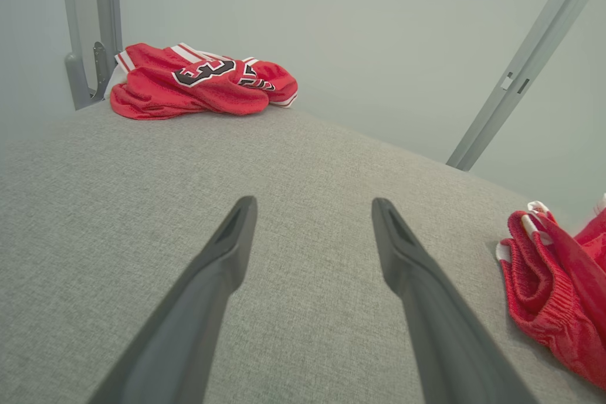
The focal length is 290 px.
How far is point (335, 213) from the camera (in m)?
0.28
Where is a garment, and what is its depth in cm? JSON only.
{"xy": [184, 81], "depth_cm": 33.8}
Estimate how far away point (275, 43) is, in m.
0.70
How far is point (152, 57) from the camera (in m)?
0.37
